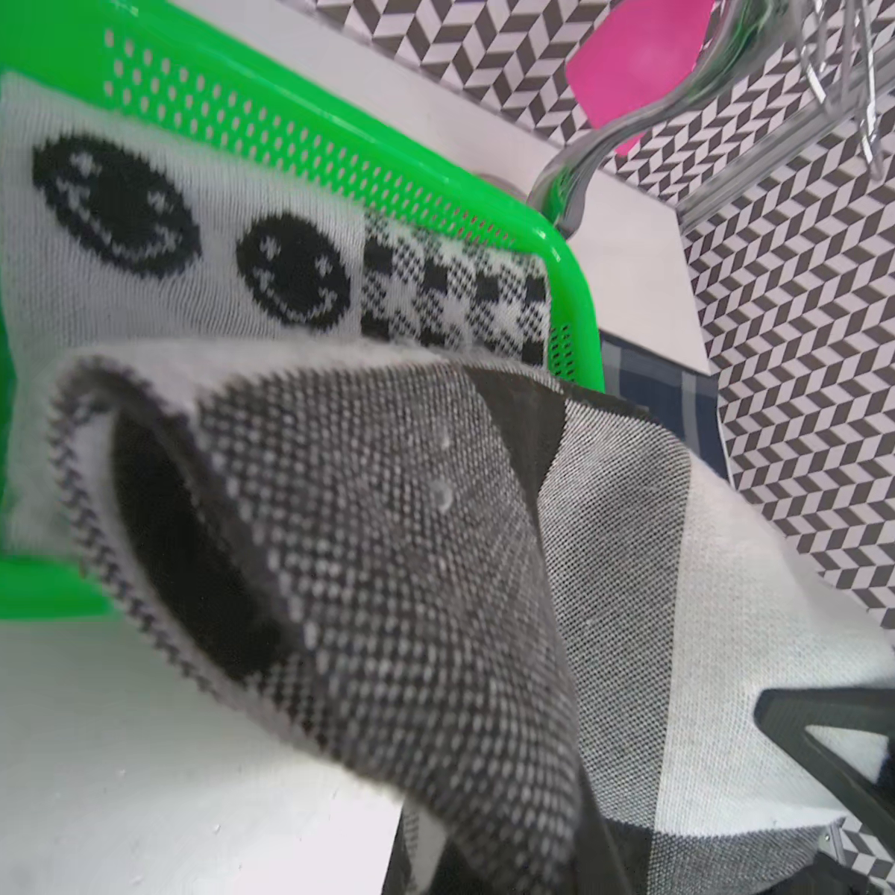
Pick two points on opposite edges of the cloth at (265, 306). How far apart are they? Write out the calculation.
Actual span: about 31.7 cm
Opposite edges: (4, 315), (549, 297)
Span in pixels = sqrt((549 - 4)^2 + (315 - 297)^2) = 545 px
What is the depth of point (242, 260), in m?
0.276
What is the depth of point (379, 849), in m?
0.321
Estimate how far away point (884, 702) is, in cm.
16.3
